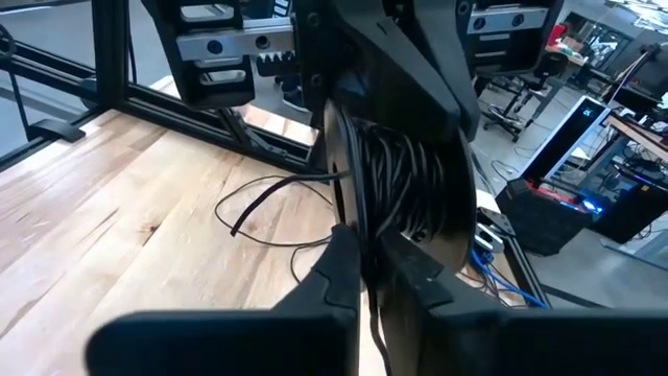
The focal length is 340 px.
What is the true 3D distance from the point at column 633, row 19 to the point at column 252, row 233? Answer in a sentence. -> The direct distance between the point at column 633, row 19 and the point at column 252, row 233 works out to 501.7 centimeters.
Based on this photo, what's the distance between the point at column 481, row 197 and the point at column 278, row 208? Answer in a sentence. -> Measured in 3D, the distance from the point at column 481, row 197 to the point at column 278, row 208 is 47.3 centimeters.
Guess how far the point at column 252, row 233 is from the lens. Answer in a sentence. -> In camera coordinates, the point at column 252, row 233 has a depth of 44.3 centimeters.
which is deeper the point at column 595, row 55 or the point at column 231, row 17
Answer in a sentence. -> Of the point at column 595, row 55 and the point at column 231, row 17, the camera is farther from the point at column 595, row 55.
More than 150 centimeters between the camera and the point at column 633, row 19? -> yes
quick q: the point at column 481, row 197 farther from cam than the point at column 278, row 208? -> yes
